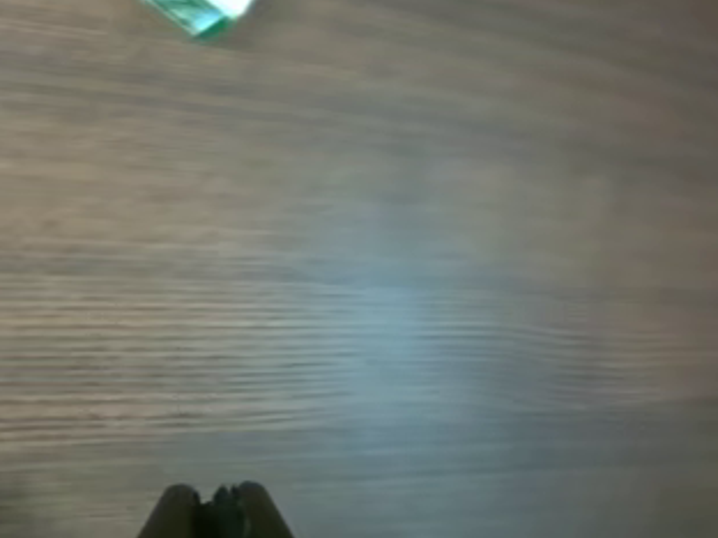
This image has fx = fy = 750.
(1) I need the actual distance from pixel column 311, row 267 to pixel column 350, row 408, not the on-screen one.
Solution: roughly 2.1 inches
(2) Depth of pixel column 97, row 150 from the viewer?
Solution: roughly 8.7 inches
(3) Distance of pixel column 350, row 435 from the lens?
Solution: roughly 10.8 inches
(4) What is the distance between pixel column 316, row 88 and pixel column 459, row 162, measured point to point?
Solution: roughly 2.6 inches
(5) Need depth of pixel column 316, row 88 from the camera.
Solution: roughly 10.2 inches
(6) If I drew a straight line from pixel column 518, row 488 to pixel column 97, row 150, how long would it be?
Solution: roughly 8.5 inches
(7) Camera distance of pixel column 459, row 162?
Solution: roughly 11.6 inches
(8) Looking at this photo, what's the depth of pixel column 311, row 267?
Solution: roughly 10.3 inches
